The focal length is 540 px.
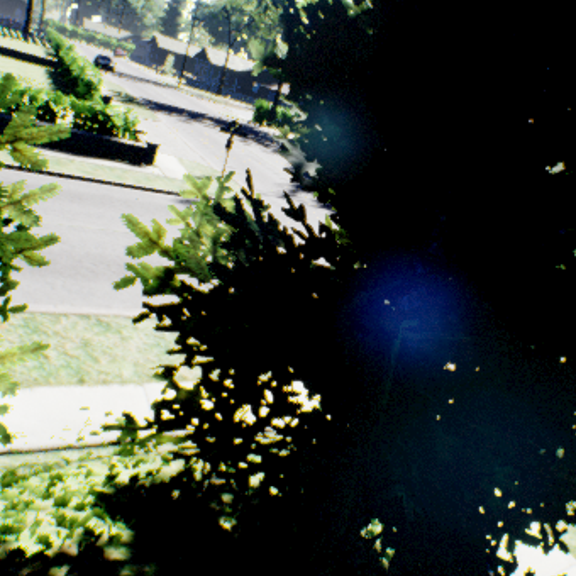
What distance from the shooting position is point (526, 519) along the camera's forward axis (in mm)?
3263

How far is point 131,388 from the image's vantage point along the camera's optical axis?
763 cm

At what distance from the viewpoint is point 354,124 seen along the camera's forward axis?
3.84 m

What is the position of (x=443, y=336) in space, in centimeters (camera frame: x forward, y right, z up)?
(308, 90, -26)

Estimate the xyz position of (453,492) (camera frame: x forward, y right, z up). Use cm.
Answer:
(382, 116, -137)

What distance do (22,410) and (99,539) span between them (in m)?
2.28

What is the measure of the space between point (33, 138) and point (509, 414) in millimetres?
4027

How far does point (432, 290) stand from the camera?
4901 millimetres

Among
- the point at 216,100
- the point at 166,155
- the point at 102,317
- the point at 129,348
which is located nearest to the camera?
the point at 129,348

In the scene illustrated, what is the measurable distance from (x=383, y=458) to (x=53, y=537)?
2.99m

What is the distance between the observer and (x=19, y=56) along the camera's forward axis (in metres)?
45.6

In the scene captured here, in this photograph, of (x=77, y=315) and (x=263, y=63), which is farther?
(x=77, y=315)

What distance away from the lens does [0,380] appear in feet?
10.8

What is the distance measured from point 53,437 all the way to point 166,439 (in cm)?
169

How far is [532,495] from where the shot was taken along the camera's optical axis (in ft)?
11.0

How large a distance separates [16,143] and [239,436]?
3.69m

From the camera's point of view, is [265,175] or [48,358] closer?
[48,358]

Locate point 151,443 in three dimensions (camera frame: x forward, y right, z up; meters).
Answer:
(6.76, -1.48, -1.69)

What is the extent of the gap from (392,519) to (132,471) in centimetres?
312

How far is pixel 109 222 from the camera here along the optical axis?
45.3 ft

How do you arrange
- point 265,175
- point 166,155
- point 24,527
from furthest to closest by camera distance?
point 265,175, point 166,155, point 24,527

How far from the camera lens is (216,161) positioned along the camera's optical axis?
85.2 ft

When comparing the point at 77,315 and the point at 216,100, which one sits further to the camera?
the point at 216,100
